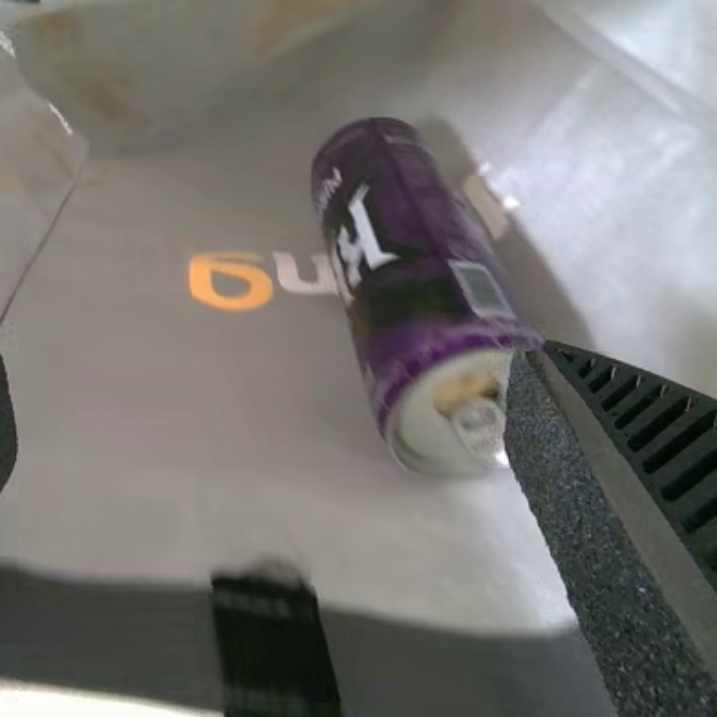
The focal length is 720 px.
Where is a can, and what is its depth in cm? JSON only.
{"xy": [439, 331], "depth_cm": 21.2}
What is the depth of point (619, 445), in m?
0.087
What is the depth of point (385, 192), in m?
0.265
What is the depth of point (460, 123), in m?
0.368
